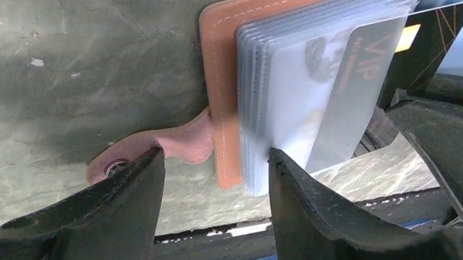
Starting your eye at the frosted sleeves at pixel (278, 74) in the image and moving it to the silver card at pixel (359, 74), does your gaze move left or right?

Right

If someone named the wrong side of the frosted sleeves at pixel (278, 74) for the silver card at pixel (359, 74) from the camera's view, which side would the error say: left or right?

Left

